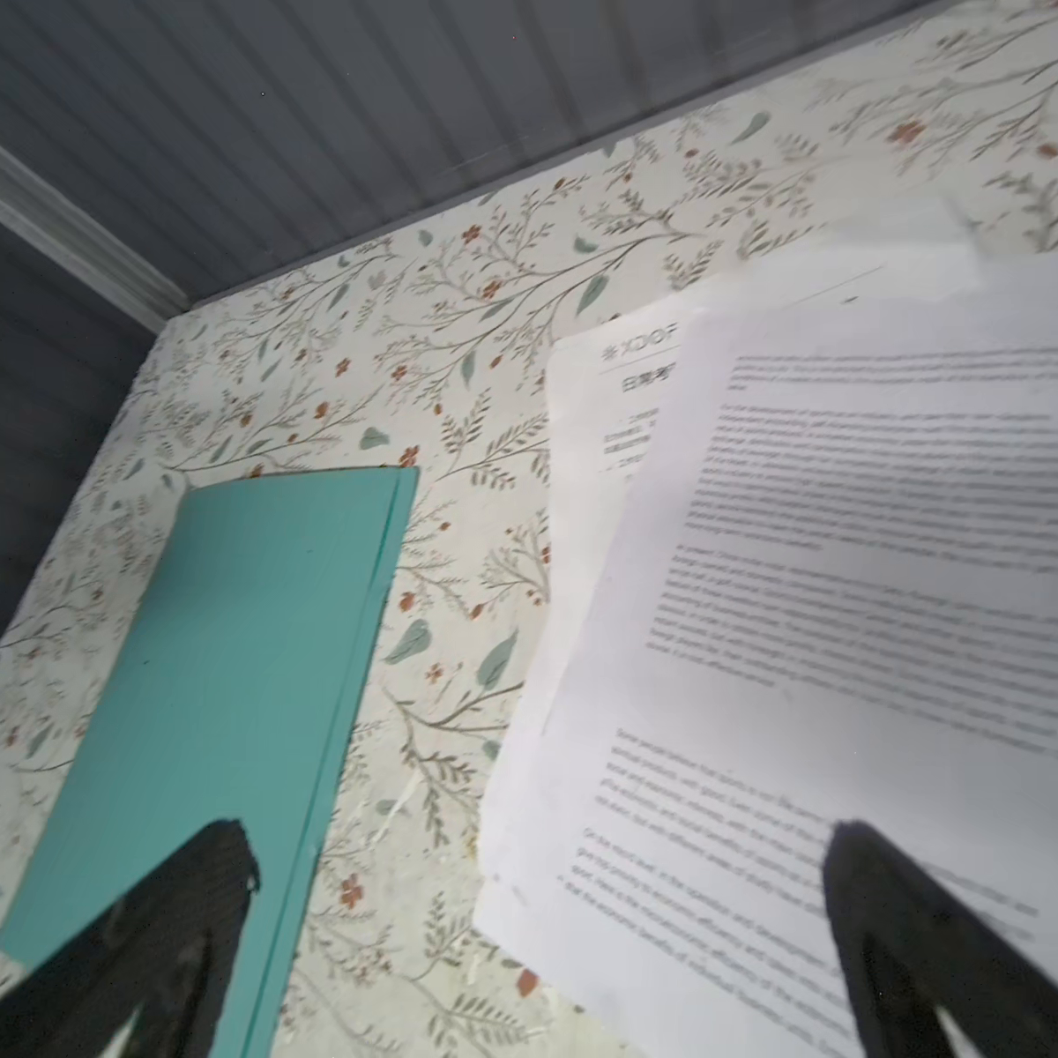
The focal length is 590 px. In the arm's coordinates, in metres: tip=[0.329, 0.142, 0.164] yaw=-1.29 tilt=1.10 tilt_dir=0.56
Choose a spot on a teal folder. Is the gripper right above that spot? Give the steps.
Teal folder: at (219, 729)
Where the gripper would land: (740, 888)
Offset right in the image ~ -0.309 m
Offset up in the image ~ 0.089 m
Image right, in the arm's axes = (cos(yaw), sin(yaw)) = (cos(-1.29), sin(-1.29)) = (0.277, -0.961)
Image up, in the arm's axes = (-sin(yaw), cos(yaw)) = (0.961, 0.277)
Move = offset right * image right + offset up * image up = -0.309 * (0.277, -0.961) + 0.089 * (0.961, 0.277) = (0.000, 0.322) m
Goal = tip + move = (0.329, 0.142) + (0.000, 0.322) = (0.329, 0.464) m
Length of the move = sqrt(0.000**2 + 0.322**2) = 0.322 m
Lined up (within 0.02 m)? 0.322 >= 0.02, so no
